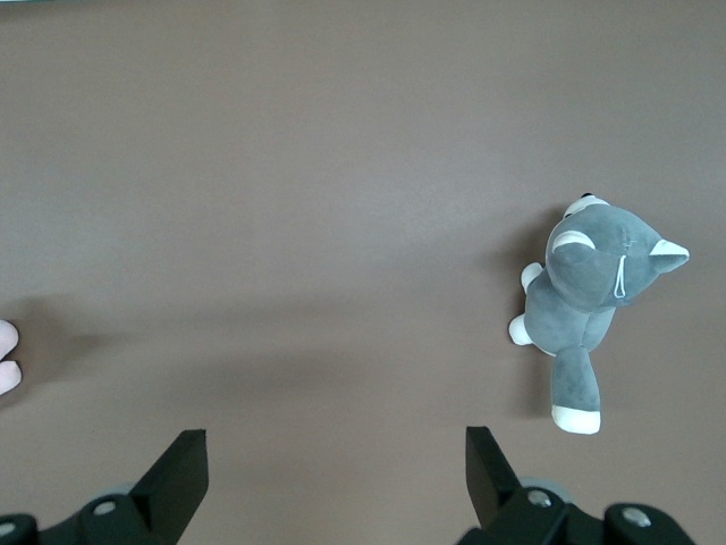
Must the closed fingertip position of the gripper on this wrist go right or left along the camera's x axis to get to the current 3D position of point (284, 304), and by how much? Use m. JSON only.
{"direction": "left", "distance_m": 0.101}

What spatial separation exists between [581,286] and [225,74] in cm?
51.5

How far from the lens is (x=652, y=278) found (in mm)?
463

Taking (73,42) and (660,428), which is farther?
(660,428)

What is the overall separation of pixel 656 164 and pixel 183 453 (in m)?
0.678

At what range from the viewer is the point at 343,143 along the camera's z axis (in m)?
0.587

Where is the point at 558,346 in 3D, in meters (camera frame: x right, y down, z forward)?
(0.235, 0.088, 0.532)

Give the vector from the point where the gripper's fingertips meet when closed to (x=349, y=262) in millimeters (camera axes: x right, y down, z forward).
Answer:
(-11, -75, 435)

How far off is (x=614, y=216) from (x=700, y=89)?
0.296 m

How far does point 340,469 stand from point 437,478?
0.138m

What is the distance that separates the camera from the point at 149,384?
606 millimetres

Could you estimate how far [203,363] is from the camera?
60.5 cm

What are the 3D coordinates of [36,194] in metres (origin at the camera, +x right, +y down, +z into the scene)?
(-0.444, -0.107, 0.586)

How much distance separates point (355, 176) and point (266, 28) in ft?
0.746

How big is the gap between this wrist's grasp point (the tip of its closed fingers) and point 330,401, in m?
0.464

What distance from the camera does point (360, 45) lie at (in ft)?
1.902

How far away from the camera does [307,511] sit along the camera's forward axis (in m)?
0.622

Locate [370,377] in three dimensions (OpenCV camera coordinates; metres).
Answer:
(0.006, 0.143, 0.610)

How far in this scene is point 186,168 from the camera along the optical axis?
58.7 centimetres

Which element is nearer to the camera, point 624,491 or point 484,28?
point 484,28

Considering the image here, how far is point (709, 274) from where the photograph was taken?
0.605 meters

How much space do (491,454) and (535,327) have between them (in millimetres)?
458

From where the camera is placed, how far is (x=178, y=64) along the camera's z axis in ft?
1.898

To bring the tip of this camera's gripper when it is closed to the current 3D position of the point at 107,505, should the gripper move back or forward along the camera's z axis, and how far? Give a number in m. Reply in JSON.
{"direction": "back", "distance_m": 0.060}
